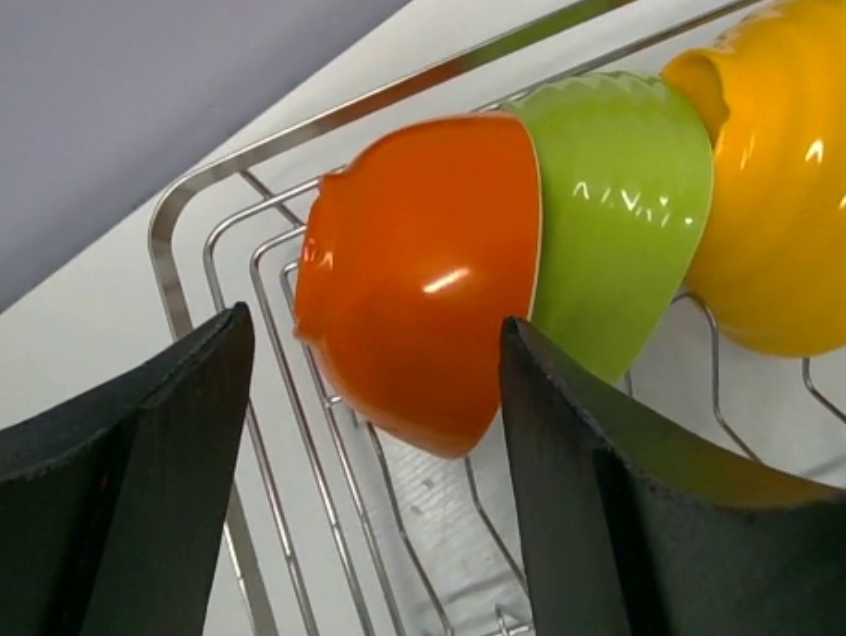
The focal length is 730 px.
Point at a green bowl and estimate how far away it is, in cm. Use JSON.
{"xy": [625, 161], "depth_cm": 20.3}
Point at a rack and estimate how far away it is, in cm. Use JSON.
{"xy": [420, 527], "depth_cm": 31.5}
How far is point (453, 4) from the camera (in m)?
0.359
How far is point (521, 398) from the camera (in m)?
0.119
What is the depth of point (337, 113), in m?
0.240
